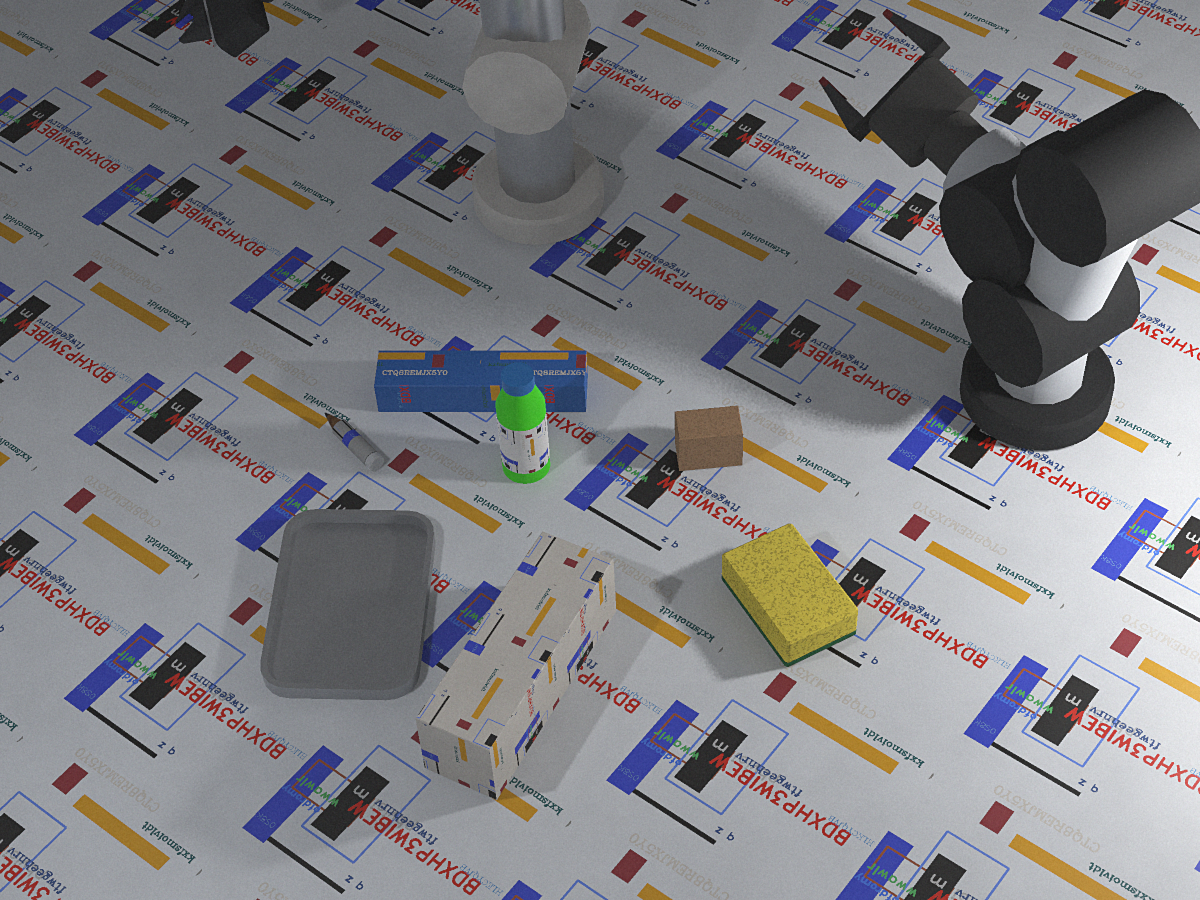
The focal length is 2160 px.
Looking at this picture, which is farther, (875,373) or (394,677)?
(875,373)

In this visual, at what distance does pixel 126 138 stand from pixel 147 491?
50.8cm

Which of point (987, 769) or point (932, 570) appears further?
point (932, 570)

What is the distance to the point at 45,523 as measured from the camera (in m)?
2.028

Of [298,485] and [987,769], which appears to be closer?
[987,769]

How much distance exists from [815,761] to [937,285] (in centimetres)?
57.8

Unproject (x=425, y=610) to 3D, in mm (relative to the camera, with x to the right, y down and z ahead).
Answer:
(-156, 144, 1934)

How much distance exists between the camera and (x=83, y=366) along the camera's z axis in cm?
215.5

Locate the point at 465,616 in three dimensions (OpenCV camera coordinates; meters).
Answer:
(-0.121, 0.150, 1.942)

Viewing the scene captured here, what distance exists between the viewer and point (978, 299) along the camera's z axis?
197.4 cm

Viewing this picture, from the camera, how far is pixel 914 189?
2274 mm

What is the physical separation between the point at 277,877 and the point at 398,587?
0.303m

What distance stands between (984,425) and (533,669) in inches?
20.70

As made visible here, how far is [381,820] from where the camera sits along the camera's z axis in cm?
181.0

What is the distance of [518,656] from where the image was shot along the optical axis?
5.960 feet

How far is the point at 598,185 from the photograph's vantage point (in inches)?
88.44

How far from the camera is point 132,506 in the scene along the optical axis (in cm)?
203.7
